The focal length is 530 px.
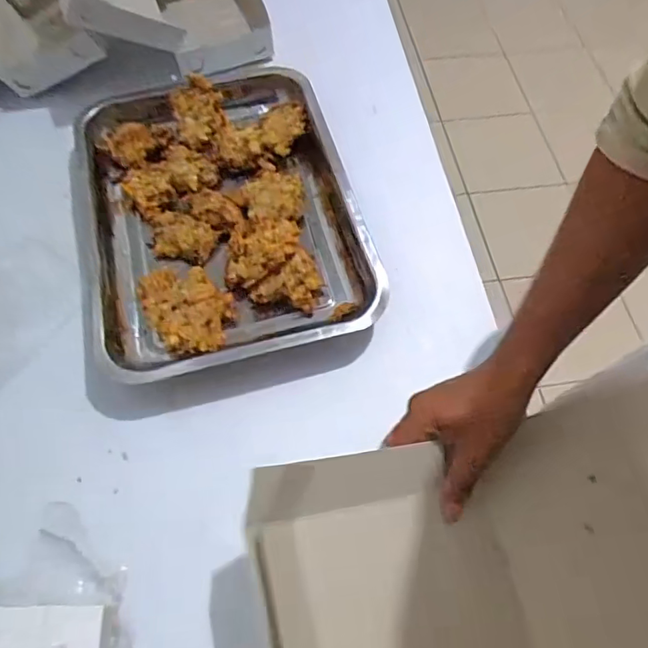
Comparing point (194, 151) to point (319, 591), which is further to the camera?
point (194, 151)

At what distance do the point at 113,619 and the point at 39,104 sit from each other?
0.538 meters

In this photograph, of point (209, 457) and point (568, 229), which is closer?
point (568, 229)

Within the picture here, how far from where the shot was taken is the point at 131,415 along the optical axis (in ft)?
1.508

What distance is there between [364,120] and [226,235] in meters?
0.385

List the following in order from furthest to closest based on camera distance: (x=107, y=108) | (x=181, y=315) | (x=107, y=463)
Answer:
(x=107, y=108) > (x=181, y=315) > (x=107, y=463)

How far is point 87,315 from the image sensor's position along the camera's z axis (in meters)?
0.487

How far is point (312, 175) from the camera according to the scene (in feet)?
1.880

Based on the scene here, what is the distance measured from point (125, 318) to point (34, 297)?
0.306 ft

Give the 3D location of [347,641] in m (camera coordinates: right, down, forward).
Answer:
(0.015, 0.212, 0.355)

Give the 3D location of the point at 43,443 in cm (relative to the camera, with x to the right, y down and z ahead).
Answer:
(-23.6, 10.1, 44.8)

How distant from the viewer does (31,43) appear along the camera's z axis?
0.675 metres

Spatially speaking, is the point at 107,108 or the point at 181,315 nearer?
the point at 181,315

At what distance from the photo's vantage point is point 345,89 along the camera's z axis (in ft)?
2.476

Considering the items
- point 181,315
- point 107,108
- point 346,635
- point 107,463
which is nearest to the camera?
point 346,635

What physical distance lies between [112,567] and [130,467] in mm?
76

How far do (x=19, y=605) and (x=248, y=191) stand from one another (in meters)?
0.402

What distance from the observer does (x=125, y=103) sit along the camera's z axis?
561 millimetres

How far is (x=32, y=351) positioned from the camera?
0.488 m

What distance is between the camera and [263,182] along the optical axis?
54.7 cm

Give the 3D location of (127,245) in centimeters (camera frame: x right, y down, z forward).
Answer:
(-19.5, -7.8, 52.7)

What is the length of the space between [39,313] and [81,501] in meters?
0.185

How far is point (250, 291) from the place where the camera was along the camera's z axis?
1.612 feet
